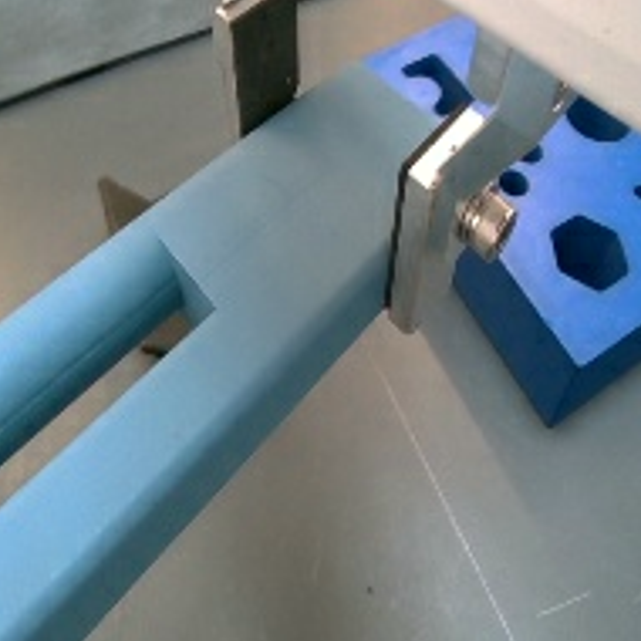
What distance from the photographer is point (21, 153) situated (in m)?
0.43

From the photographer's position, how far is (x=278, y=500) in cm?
29.1

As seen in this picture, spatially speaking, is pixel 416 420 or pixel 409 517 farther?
pixel 416 420

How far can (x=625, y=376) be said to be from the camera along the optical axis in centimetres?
32.0

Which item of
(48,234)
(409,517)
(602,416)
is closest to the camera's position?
(409,517)

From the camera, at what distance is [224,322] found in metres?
0.12

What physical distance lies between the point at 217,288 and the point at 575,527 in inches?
9.43

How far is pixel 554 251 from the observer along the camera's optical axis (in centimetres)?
32.6

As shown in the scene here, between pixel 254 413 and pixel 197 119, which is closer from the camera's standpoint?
pixel 254 413

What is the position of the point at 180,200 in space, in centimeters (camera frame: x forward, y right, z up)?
(13.6, -3.6, 2.3)

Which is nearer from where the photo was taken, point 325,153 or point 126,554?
point 126,554

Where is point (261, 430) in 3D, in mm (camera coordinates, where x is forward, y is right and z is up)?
(122, -14, -19)

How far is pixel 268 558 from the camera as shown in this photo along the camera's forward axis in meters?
0.28

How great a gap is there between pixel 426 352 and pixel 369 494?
8.1 centimetres

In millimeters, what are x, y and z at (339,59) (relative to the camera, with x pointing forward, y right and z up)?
(475, 17, 178)

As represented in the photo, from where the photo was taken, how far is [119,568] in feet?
0.34

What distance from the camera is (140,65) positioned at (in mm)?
481

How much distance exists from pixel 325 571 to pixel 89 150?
1.058ft

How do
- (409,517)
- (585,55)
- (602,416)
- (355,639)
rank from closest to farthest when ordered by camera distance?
(585,55), (355,639), (409,517), (602,416)

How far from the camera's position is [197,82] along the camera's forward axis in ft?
1.53

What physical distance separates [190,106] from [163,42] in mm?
76

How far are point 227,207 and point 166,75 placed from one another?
1.260 ft

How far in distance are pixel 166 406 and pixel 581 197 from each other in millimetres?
291
